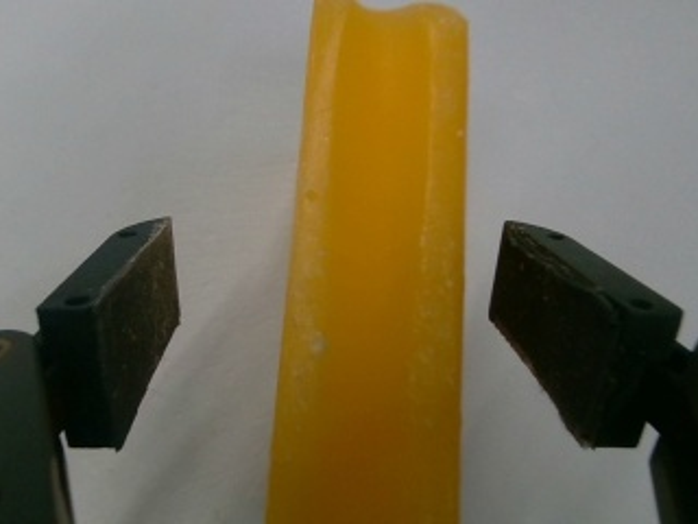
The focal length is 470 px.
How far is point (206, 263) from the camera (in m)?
0.143
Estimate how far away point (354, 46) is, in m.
0.084
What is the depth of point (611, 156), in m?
0.154
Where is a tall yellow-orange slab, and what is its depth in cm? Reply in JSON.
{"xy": [365, 463], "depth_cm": 7.1}
